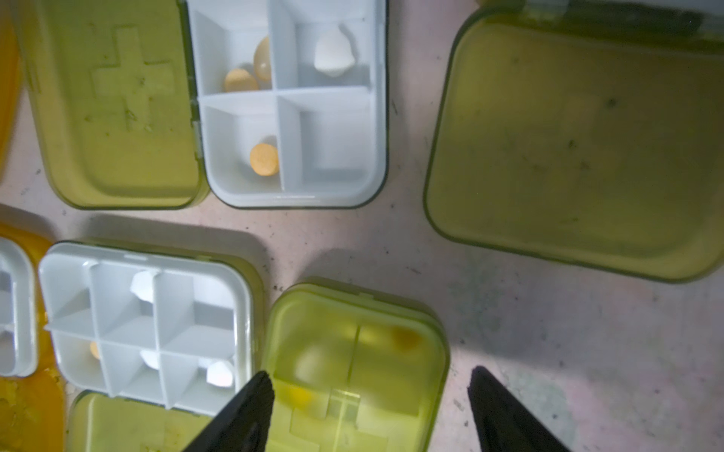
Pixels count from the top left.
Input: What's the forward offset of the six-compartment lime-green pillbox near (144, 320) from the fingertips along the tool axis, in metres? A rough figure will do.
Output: About 0.03 metres.
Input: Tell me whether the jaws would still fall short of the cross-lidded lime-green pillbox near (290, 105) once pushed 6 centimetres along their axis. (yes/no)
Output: No.
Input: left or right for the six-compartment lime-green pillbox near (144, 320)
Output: Left, as far as I can tell.
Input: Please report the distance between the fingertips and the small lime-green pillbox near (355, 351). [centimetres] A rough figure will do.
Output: About 1 centimetre from the small lime-green pillbox near (355, 351).
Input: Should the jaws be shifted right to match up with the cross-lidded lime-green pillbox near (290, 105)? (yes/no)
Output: No.
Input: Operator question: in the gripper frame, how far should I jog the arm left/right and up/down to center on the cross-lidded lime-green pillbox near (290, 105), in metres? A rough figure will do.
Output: In the gripper's frame, pointing the fingers straight at the cross-lidded lime-green pillbox near (290, 105) calls for a shift of 0.03 metres left and 0.09 metres up.
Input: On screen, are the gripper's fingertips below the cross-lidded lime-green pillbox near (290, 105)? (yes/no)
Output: Yes.
